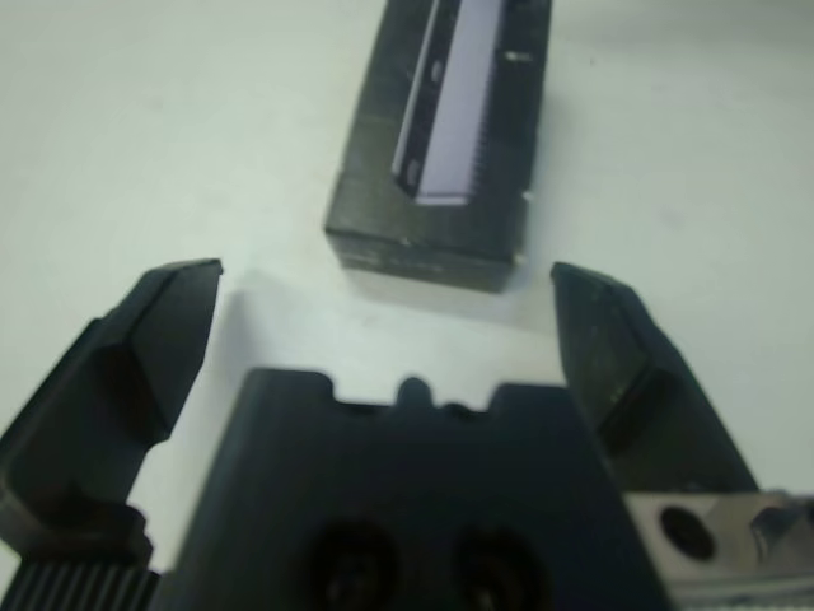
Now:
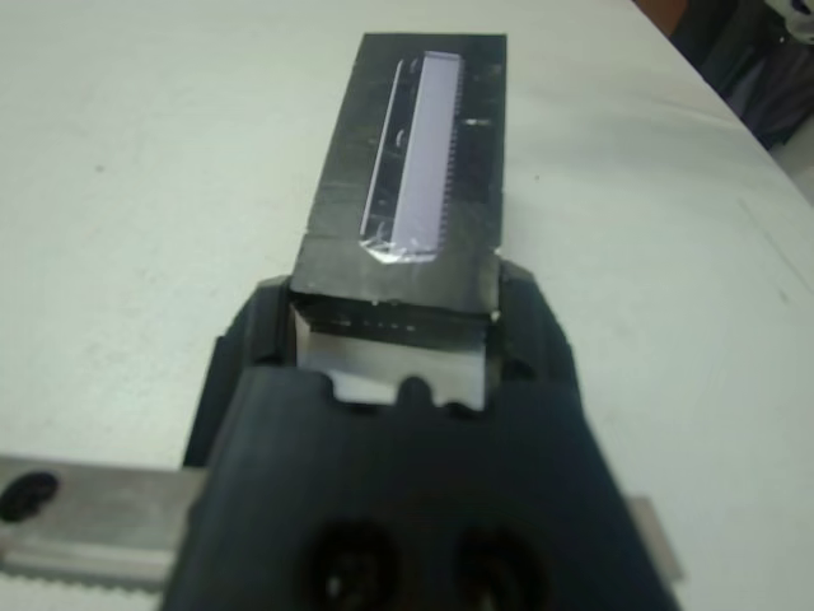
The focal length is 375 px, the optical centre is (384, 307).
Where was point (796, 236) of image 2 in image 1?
out of view
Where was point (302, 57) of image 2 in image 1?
out of view
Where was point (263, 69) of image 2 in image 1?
out of view
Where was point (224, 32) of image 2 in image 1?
out of view
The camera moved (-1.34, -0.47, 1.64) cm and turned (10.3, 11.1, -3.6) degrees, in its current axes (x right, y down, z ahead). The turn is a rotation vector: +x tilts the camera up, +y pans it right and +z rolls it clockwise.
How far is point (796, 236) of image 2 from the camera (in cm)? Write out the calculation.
Match in image 1: out of view, so can't triangulate
Depth by eye ~ 21.2 cm
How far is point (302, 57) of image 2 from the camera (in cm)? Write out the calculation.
Match in image 1: out of view, so can't triangulate
Depth by eye ~ 30.6 cm
